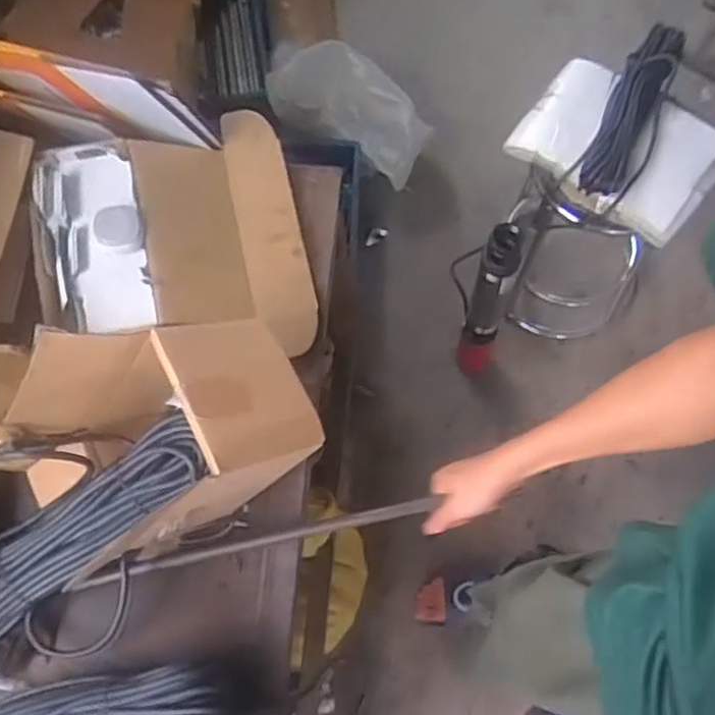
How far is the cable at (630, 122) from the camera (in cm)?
122.4
